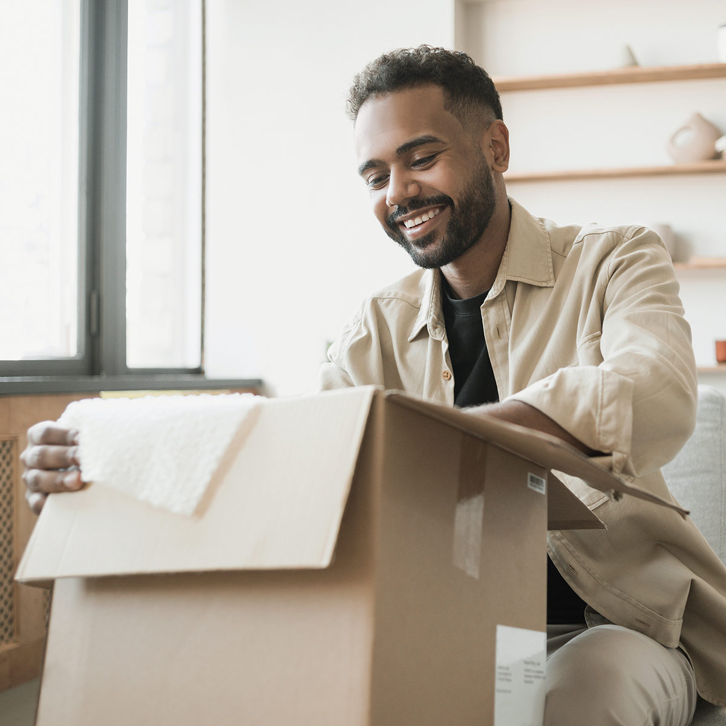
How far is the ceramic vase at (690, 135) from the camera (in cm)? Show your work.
Edge pixels: (670, 137), (719, 137)
Actual size ≈ 17.7 cm
Size in pixels = 719 - 670 = 49 px
Focal length ≈ 770 px
Depth = focal length * actual size / size in pixels = 770 * 17.7 / 49 = 278.1 cm
